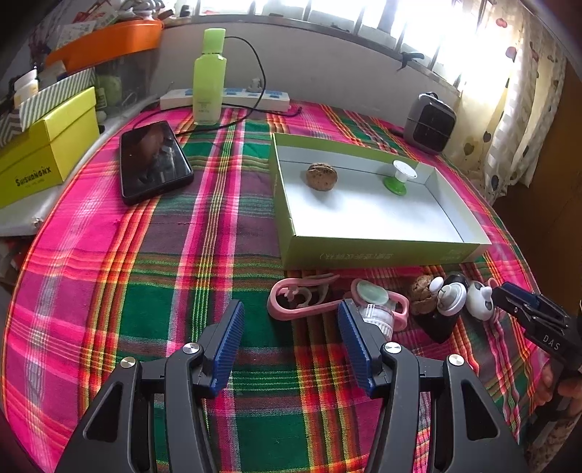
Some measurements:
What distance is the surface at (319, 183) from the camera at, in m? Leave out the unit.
0.208
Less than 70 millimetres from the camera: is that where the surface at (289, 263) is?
no
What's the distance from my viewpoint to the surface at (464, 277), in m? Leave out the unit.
0.157
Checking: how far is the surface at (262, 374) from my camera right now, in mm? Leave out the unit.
110
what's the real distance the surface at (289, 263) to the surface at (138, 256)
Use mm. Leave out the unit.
112
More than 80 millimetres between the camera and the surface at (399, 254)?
yes
